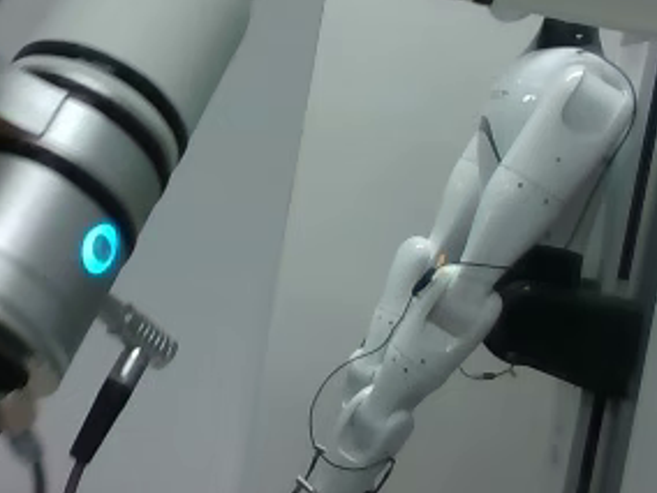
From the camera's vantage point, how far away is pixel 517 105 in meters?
2.073

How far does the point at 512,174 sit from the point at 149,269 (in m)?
1.234

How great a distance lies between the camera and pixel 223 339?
80.4 cm

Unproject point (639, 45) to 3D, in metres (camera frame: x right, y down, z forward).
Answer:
(0.445, -0.292, 2.085)

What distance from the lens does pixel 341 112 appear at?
2.569 meters

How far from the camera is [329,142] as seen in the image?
101.22 inches

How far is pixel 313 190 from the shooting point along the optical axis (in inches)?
101.46

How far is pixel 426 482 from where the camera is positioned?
2586mm

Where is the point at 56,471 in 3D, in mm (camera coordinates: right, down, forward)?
(-155, 129, 805)

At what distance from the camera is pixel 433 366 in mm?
1971

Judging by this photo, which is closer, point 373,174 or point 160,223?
point 160,223

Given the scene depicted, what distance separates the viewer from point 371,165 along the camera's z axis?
2.579m

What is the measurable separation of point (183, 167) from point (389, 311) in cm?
137.5

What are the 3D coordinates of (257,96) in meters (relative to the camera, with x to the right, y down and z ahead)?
(-0.040, -0.085, 0.796)

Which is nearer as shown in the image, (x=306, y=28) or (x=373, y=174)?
(x=306, y=28)

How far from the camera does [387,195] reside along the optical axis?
2587 millimetres

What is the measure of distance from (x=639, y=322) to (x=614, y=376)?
0.267 feet

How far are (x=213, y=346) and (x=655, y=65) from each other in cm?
135.0

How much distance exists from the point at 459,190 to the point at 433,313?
0.322 meters

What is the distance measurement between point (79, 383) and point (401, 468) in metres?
1.829
